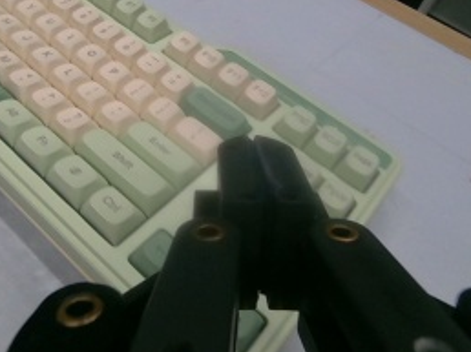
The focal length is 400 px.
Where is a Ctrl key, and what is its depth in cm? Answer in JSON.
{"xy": [110, 210], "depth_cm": 16.4}
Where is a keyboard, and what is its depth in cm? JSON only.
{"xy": [92, 103], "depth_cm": 20.0}
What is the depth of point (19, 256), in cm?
17.4
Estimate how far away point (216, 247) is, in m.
0.069
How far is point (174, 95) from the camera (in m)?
0.213
